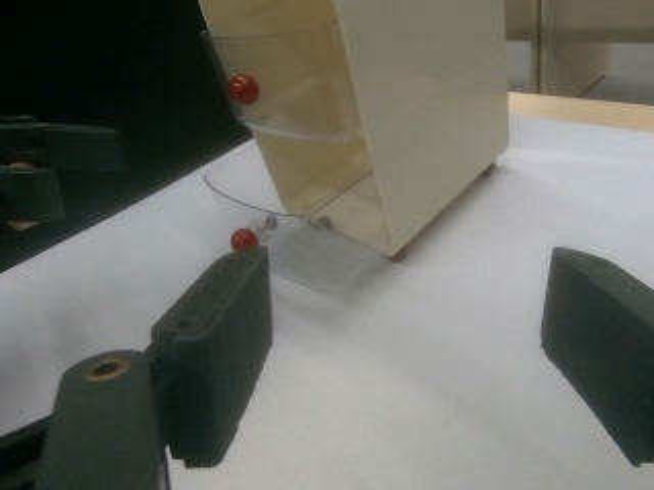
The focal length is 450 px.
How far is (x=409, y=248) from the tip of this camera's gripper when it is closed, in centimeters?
21.2

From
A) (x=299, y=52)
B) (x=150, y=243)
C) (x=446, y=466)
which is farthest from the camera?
(x=150, y=243)

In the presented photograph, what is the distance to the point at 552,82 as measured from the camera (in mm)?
1608

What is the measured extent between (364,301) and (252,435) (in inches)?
4.13

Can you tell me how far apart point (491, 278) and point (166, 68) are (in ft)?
1.380

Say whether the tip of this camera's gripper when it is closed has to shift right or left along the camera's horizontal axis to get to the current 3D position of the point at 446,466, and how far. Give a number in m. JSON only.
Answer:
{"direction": "right", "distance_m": 0.035}

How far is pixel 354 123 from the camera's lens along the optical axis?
23.9cm

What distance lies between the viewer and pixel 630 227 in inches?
10.78

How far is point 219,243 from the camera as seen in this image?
395mm

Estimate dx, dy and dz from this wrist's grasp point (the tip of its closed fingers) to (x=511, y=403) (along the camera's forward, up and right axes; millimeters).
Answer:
(97, -70, 71)

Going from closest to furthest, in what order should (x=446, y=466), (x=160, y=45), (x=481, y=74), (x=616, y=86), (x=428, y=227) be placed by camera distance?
(x=446, y=466) → (x=481, y=74) → (x=428, y=227) → (x=160, y=45) → (x=616, y=86)

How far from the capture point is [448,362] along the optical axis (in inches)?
9.30

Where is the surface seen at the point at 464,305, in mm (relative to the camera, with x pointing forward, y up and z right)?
(264, -37, 84)

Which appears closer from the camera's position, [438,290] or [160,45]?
[438,290]

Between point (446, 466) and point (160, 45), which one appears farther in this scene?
point (160, 45)

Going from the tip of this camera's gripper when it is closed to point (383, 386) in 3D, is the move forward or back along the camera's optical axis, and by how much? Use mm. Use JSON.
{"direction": "forward", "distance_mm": 125}

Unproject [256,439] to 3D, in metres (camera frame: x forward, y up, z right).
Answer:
(0.234, -0.101, -0.036)

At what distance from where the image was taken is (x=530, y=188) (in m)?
0.335

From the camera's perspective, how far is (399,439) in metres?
0.210

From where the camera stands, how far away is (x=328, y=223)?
0.831ft

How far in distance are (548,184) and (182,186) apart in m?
0.375

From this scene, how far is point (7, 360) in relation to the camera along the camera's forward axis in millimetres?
347

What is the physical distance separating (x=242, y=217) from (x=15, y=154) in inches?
5.00

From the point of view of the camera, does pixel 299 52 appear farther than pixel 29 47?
No

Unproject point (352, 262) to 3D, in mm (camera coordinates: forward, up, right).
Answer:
(282, -11, 17)

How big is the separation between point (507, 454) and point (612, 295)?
0.146 metres
